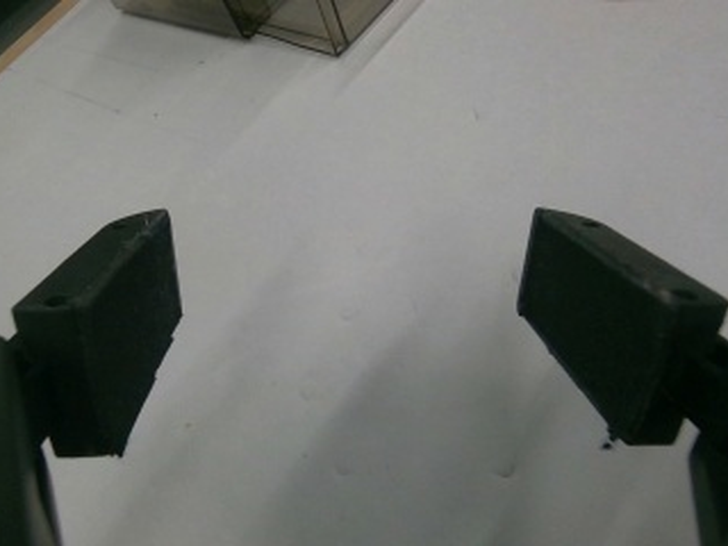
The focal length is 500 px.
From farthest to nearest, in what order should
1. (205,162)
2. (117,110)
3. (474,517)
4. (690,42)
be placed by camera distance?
(117,110) > (205,162) > (690,42) > (474,517)

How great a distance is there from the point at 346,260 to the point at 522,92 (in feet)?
0.263

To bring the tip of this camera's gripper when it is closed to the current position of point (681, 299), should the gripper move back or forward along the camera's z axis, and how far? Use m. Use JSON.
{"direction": "back", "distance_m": 0.033}

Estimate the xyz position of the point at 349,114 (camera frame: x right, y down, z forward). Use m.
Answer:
(-0.006, -0.059, 0.183)

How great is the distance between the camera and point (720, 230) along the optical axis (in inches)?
4.86

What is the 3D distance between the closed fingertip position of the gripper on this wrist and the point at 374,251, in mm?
41

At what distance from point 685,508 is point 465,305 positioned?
60mm

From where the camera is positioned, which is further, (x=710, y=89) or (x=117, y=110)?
(x=117, y=110)

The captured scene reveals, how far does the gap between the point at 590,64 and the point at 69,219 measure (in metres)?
0.206

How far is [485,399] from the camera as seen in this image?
11.8cm

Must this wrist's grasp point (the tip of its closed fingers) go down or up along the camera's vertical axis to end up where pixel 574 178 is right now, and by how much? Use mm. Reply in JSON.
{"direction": "up", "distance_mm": 22}

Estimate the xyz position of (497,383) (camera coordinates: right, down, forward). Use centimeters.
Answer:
(3.1, 2.6, 11.9)

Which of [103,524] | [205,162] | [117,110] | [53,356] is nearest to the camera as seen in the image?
[53,356]

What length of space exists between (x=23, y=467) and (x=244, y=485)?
0.268 feet

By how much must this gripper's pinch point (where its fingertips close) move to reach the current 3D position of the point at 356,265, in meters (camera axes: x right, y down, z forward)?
(0.001, 0.002, 0.040)

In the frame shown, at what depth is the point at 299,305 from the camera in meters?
0.146

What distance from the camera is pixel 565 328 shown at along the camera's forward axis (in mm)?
97

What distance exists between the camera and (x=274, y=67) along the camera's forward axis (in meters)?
0.214

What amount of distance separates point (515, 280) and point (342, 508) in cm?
7.1

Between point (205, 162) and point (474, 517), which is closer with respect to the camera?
point (474, 517)

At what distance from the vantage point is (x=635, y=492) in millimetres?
101

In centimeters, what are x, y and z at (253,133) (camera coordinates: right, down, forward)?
(-4.4, -5.6, 19.5)

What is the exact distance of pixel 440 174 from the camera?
0.156 metres

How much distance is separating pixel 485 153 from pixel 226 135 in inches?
4.14

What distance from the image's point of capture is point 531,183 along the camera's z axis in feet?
0.477

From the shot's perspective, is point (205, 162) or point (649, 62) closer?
point (649, 62)

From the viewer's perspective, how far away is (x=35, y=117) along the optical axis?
0.261 meters
